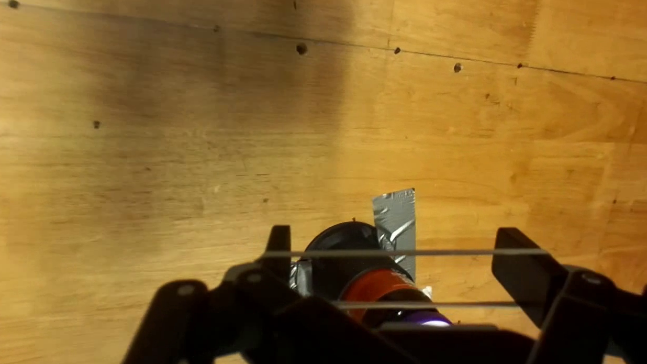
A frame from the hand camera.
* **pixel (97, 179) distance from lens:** 12 in
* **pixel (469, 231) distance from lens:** 18 in
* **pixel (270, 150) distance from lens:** 13 in
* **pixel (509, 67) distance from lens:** 16 in
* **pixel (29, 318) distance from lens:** 12 in
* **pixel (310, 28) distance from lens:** 13 in
